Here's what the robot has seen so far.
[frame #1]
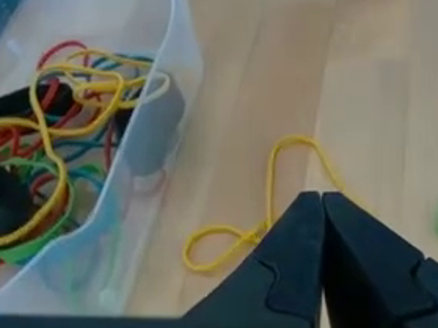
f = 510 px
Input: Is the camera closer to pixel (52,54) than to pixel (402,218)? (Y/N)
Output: N
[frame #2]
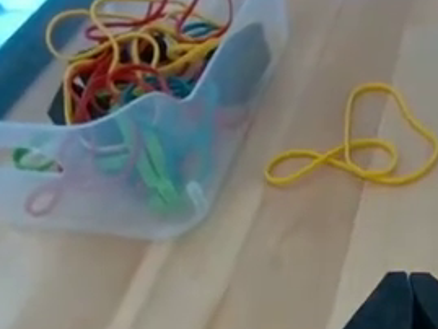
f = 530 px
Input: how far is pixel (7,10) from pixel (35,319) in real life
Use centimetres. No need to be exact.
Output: Around 21 cm
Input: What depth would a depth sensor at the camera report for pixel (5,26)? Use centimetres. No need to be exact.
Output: Around 38 cm
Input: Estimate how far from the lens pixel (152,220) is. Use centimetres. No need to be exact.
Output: Around 25 cm
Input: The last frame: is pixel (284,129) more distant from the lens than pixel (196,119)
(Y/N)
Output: Y
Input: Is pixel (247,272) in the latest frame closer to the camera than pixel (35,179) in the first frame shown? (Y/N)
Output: Y
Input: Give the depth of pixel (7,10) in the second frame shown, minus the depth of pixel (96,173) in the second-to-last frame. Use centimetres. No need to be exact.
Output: 11 cm
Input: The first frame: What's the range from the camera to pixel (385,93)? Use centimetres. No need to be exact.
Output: Around 26 cm
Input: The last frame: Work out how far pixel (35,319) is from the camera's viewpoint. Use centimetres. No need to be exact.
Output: Around 24 cm
